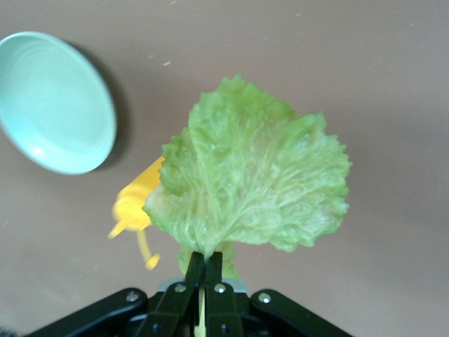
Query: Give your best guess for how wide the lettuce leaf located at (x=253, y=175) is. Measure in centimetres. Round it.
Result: 10
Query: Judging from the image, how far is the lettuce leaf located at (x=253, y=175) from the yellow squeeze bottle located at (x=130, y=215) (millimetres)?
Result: 222
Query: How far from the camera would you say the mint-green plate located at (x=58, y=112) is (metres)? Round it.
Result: 0.40
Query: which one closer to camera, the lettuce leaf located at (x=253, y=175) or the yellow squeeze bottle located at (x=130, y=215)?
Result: lettuce leaf
